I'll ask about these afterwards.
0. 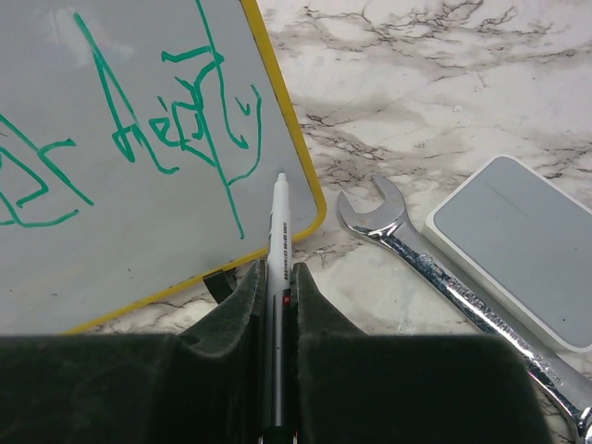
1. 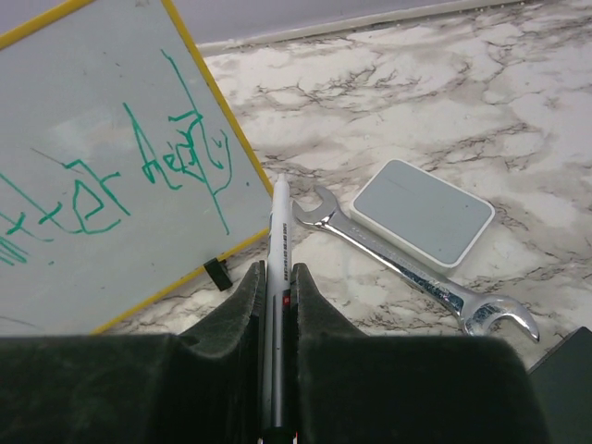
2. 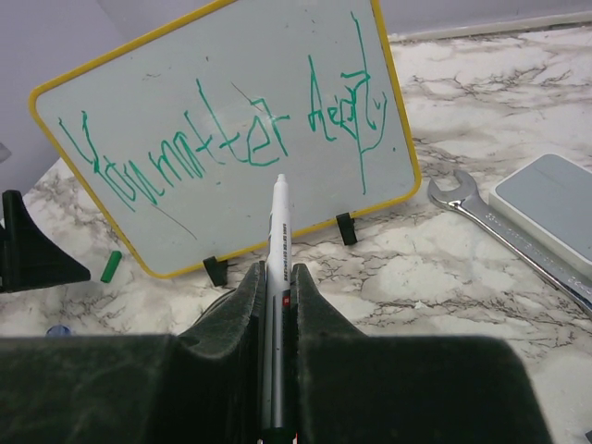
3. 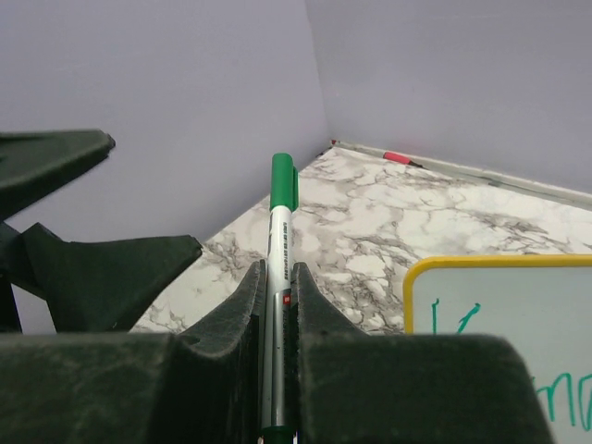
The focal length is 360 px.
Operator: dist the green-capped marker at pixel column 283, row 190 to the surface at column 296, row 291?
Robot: 0.072 m.
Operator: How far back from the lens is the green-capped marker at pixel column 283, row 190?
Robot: 0.175 m.
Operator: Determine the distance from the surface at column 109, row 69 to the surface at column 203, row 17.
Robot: 0.169 m.
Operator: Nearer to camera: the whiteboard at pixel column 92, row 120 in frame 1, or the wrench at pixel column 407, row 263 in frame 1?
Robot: The whiteboard.
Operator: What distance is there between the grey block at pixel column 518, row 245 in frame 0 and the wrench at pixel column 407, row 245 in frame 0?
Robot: 0.061 m.
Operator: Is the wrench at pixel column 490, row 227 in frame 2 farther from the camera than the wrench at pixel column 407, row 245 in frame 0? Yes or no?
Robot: Yes.
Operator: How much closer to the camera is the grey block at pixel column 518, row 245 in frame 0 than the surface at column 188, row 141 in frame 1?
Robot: 0.065 m.
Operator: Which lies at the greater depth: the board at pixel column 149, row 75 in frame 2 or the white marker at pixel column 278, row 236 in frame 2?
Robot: The board.
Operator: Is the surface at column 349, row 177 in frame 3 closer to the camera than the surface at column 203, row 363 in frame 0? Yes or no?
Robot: No.
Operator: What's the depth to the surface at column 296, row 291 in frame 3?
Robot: 0.113 m.
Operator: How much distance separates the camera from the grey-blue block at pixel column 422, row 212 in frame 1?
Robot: 0.303 m.
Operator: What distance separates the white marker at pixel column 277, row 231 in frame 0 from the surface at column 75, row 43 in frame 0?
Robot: 0.102 m.
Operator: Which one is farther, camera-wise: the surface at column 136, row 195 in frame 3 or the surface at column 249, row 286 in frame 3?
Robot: The surface at column 136, row 195 in frame 3.
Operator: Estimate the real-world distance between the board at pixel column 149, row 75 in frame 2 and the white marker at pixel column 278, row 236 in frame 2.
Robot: 0.217 m.
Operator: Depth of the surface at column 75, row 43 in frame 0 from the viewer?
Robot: 0.128 m.
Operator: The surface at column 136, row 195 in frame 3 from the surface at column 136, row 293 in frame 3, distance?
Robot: 0.434 m.
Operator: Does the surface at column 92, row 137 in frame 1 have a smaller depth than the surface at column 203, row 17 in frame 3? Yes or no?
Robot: Yes.
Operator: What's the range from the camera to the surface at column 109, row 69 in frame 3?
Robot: 0.480 m.
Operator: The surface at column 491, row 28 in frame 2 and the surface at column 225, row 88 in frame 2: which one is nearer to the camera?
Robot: The surface at column 225, row 88 in frame 2.
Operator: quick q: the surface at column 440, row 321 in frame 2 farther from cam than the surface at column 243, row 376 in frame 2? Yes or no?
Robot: Yes.
